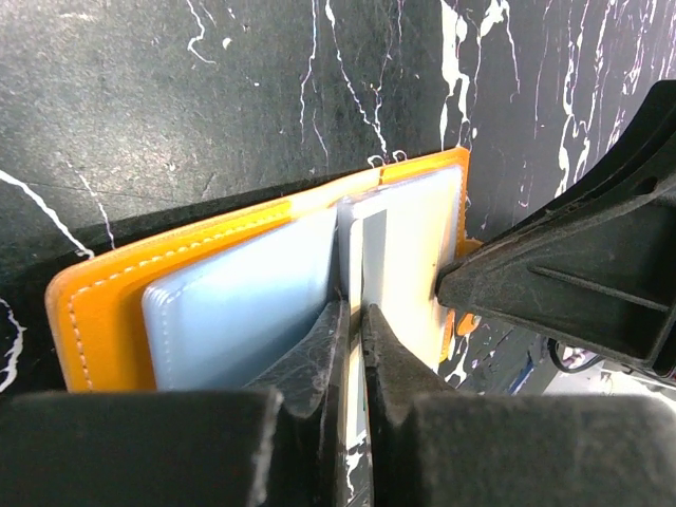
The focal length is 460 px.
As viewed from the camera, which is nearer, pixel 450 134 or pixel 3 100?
pixel 3 100

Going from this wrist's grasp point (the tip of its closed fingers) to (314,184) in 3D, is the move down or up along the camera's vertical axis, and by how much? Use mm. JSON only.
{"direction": "up", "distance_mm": 39}

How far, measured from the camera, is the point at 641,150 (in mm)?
162

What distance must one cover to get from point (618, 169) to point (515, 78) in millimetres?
67

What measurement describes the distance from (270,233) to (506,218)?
170mm

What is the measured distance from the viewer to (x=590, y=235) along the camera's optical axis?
0.158 meters

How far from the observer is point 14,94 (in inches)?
3.03

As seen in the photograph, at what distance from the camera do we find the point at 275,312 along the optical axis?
11.9 centimetres

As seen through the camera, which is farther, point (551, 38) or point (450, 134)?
point (551, 38)

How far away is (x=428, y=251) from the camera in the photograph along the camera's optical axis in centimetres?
17.0

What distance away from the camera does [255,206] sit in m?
0.115

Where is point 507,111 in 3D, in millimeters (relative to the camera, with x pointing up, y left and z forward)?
(67, -80, 210)

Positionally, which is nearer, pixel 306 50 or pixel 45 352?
pixel 45 352

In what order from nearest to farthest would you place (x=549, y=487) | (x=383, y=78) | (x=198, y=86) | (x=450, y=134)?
(x=549, y=487), (x=198, y=86), (x=383, y=78), (x=450, y=134)

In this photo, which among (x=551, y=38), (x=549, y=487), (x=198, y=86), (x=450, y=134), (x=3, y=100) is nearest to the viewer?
(x=549, y=487)

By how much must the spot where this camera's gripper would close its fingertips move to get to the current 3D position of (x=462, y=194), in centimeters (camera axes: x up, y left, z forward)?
(4.3, -4.5, 3.8)

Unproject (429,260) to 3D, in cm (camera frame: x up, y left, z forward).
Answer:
(-0.3, -3.5, 17.2)

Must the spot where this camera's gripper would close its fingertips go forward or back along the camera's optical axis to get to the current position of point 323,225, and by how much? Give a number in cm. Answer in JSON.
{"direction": "back", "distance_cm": 2.1}

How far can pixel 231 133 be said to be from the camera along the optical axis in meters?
0.108

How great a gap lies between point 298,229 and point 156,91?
0.046 m

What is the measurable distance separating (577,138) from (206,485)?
0.331 meters

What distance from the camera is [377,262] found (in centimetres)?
14.5

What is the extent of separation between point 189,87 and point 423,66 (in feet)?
0.286

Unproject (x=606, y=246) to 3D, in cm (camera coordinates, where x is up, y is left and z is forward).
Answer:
(0.3, -9.7, 15.9)

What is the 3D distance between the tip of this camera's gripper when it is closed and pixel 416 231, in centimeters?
3.6

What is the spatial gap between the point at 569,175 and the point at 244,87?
0.271 m

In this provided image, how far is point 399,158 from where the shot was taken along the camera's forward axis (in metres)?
0.158
